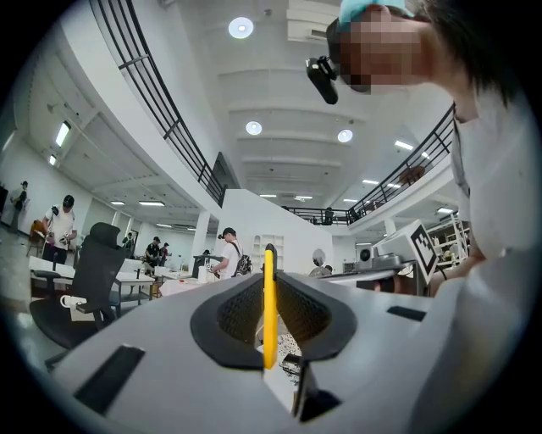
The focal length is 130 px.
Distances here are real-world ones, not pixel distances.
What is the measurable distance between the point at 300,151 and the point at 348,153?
7.329ft

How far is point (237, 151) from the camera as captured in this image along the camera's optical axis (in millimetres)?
5245

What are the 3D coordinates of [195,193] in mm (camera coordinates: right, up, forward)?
(-1781, 499, 2794)

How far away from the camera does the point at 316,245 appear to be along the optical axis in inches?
155.84

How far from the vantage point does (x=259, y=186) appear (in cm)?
747.8

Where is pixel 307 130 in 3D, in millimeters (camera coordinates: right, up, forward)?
(1479, 3220, 4295)

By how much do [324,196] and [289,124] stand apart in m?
5.011

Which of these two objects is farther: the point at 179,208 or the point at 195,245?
the point at 179,208

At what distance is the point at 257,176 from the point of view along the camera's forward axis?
6.713 metres

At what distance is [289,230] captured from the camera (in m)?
4.103

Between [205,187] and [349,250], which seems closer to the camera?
[205,187]

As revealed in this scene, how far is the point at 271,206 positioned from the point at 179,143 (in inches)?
127.65

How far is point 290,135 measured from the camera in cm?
453.6

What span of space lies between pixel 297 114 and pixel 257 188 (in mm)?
4672

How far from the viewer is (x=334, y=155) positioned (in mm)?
5171

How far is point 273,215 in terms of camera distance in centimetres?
427.6

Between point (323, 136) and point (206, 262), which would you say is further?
point (323, 136)
